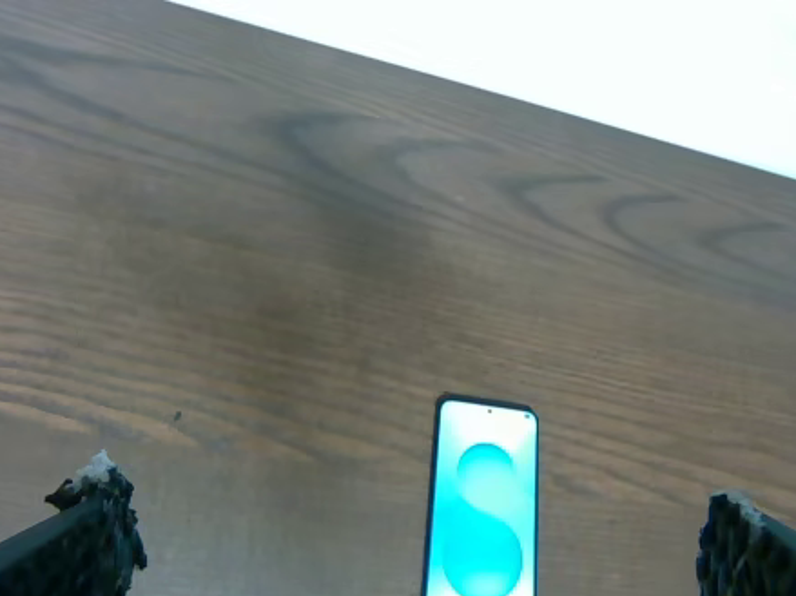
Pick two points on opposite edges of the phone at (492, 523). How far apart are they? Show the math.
True size ~ 7.7 cm
Edge pixels: (429, 522), (538, 524)
Apparent size = sqrt((538 - 429)**2 + (524 - 522)**2) = 109 px
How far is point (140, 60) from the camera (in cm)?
45.2
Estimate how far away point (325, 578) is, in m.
0.359
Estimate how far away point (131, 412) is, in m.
0.362
